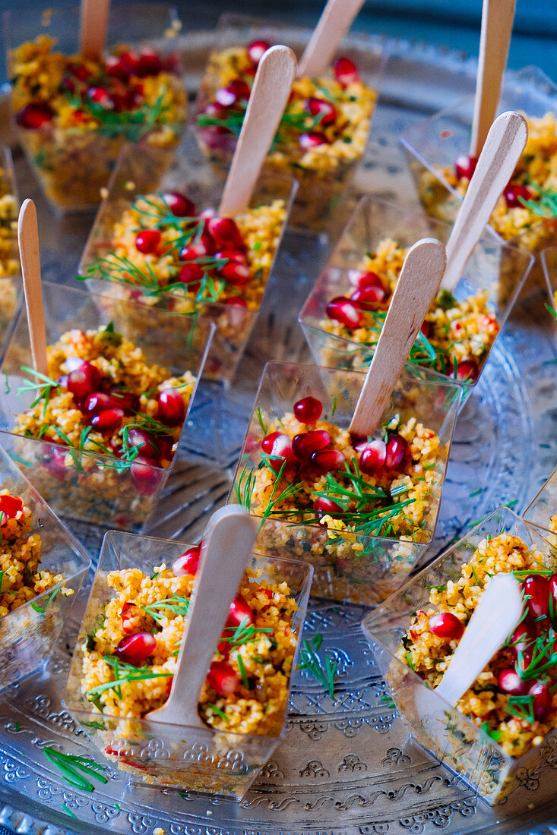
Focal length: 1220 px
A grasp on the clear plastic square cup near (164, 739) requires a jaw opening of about 6.3 centimeters.
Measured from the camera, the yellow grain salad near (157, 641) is 33.0 centimeters away.
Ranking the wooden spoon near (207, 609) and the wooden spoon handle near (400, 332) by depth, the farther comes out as the wooden spoon handle.
